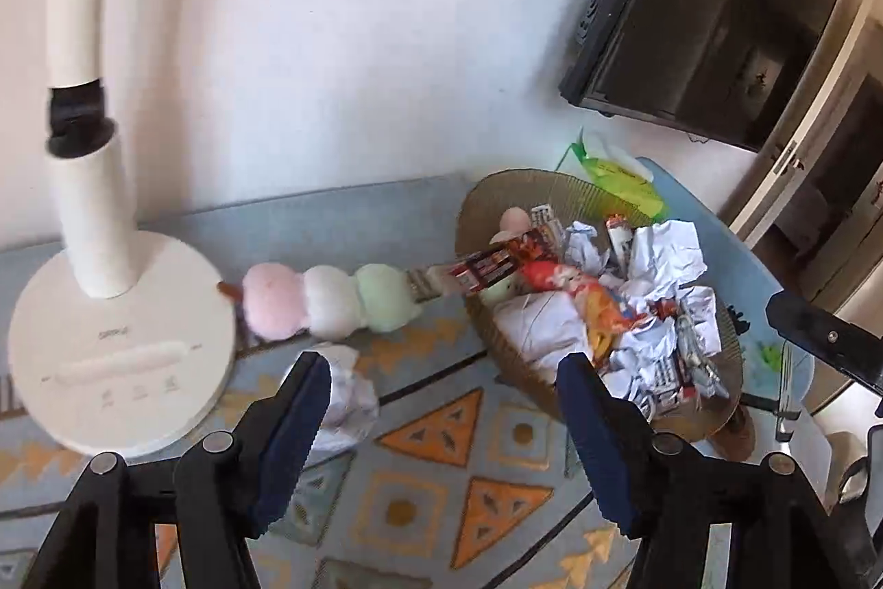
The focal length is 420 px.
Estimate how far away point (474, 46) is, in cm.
33.2
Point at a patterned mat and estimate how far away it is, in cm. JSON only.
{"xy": [410, 513], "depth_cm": 19.6}
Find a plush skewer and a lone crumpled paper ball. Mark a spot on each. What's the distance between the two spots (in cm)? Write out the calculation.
Plush skewer: pixel (325, 300), depth ≈ 24.9 cm
Lone crumpled paper ball: pixel (345, 399), depth ≈ 20.3 cm
Gap in the image plane ≈ 5.1 cm
Depth gap = 24.9 − 20.3 = 4.6 cm
Total distance = √(gap in the image plane² + depth gap²) = √(5.1² + 4.6²) = 6.9 cm
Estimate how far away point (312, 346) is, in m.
0.251
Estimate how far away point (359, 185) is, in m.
0.379
